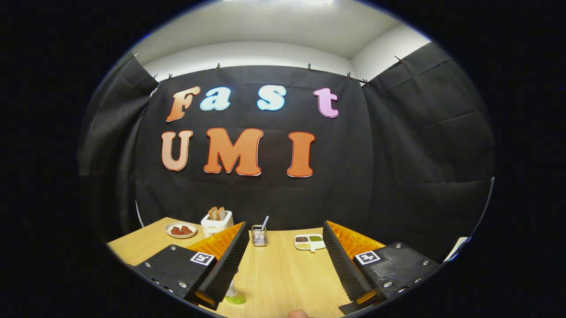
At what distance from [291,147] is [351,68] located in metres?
1.261

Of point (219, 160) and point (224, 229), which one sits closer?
point (224, 229)

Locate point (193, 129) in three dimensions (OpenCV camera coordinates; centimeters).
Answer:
(-61.3, -26.4, 78.4)

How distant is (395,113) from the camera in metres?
0.715

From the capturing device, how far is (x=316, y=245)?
1.811ft

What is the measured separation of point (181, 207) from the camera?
0.743m

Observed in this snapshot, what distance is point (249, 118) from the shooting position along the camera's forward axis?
81.5 cm

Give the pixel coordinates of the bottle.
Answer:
(234, 297)

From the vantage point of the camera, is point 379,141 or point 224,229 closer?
point 224,229

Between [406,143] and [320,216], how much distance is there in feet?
2.471

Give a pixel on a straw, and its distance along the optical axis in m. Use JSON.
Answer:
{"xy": [265, 222], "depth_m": 0.662}

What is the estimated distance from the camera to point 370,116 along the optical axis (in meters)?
0.936

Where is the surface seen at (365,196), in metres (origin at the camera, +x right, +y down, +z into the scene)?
(0.534, 0.245, 0.857)

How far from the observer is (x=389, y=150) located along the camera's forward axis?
2.573ft

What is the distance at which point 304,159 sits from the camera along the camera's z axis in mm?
822

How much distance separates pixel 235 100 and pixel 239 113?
0.438ft

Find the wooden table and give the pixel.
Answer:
[283,274]

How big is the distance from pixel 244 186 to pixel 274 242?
0.382m

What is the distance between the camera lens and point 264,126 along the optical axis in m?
0.818
